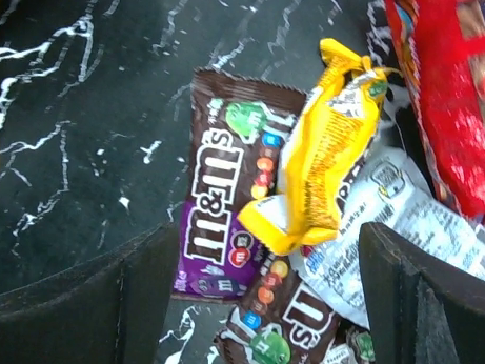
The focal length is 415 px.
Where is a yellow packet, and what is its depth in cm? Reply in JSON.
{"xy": [318, 158], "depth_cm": 20.1}
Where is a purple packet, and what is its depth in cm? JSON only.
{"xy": [218, 205], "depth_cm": 21.8}
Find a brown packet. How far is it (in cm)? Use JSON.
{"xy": [297, 332], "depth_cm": 21.0}
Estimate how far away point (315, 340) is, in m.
0.21
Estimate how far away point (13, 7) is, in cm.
25.8
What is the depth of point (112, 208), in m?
0.25
